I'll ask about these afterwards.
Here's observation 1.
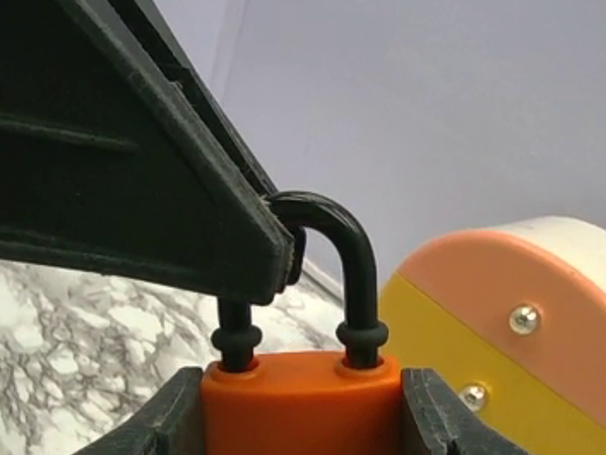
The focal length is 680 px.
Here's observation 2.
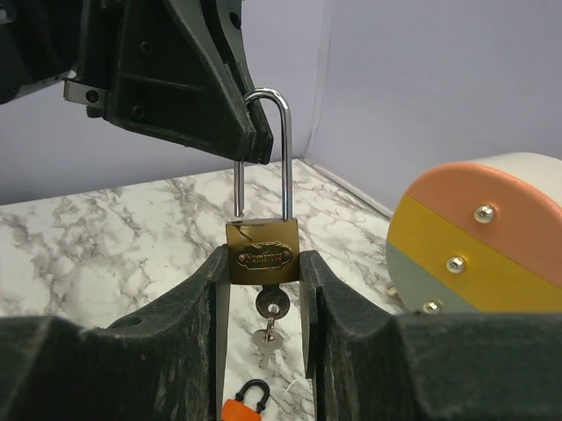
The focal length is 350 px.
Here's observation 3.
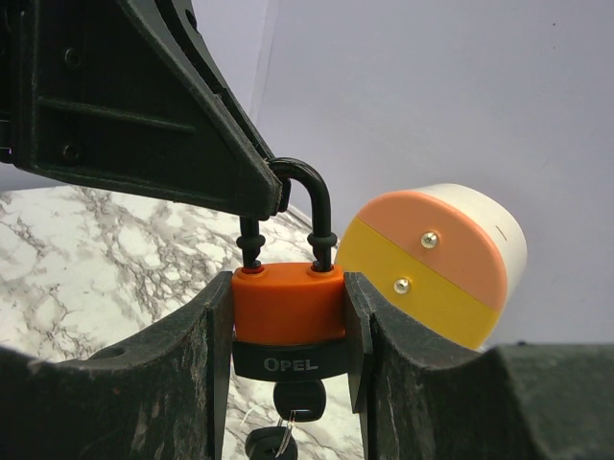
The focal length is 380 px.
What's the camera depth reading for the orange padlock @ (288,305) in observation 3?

13.4 cm

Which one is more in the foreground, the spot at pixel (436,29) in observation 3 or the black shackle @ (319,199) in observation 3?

the black shackle @ (319,199) in observation 3

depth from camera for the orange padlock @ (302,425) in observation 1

13.1 cm

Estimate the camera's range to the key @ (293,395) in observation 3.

14.6 cm

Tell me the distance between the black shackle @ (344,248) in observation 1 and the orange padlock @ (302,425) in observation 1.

3.6 cm

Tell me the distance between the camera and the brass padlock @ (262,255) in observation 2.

14.0 cm

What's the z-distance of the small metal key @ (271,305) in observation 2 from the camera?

14.8 cm

